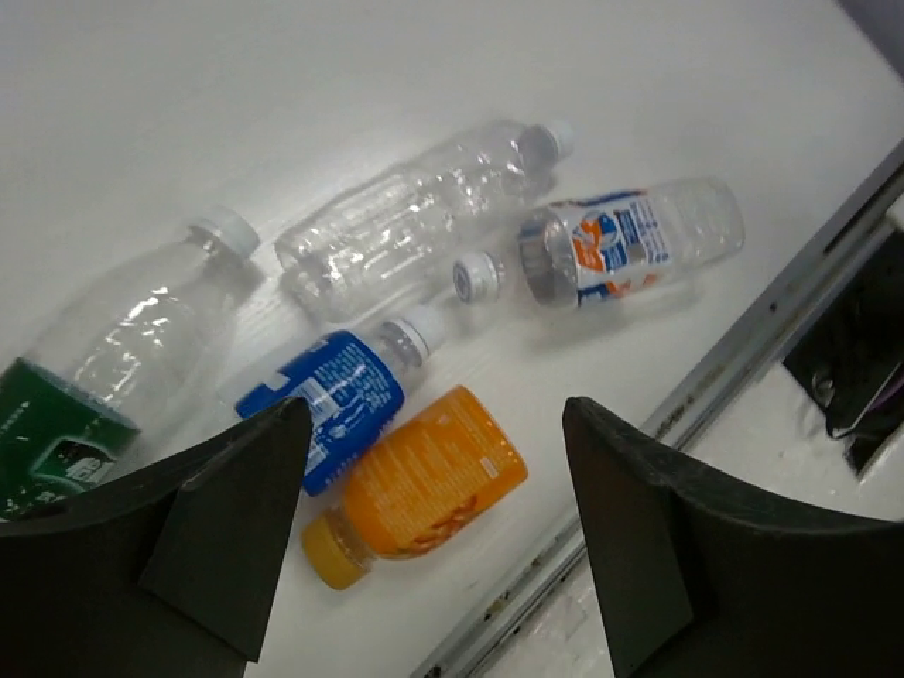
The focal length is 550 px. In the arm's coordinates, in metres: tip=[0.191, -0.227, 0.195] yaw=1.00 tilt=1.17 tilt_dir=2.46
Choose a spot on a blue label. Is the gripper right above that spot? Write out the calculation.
Blue label: at (353, 394)
Going straight down, the gripper lands at: (373, 449)
Offset right in the picture ≈ -0.012 m
Offset up in the picture ≈ 0.024 m
Picture right, in the arm's axes = (cos(yaw), sin(yaw)) = (cos(1.00), sin(1.00)) = (0.540, 0.841)
Picture up, in the arm's axes = (-sin(yaw), cos(yaw)) = (-0.841, 0.540)
Move = offset right × picture right + offset up × picture up = -0.012 × (0.540, 0.841) + 0.024 × (-0.841, 0.540) = (-0.027, 0.003) m
New position = tip + move = (0.191, -0.227) + (-0.027, 0.003) = (0.164, -0.224) m
Distance to move = √((-0.027)² + 0.003²) = 0.027 m
Lined up (within 0.02 m)? 0.027 ≥ 0.02, so no
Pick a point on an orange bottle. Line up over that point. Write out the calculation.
Orange bottle: at (444, 466)
Going straight down, the gripper lands at: (373, 449)
Offset right in the picture ≈ 0.032 m
Offset up in the picture ≈ -0.011 m
Picture right, in the arm's axes = (cos(yaw), sin(yaw)) = (cos(1.00), sin(1.00)) = (0.540, 0.841)
Picture up, in the arm's axes = (-sin(yaw), cos(yaw)) = (-0.841, 0.540)
Move = offset right × picture right + offset up × picture up = 0.032 × (0.540, 0.841) + (-0.011) × (-0.841, 0.540) = (0.027, 0.021) m
New position = tip + move = (0.191, -0.227) + (0.027, 0.021) = (0.218, -0.206) m
Distance to move = √(0.027² + 0.021²) = 0.034 m
Lined up already (within 0.02 m)? 0.034 ≥ 0.02, so no
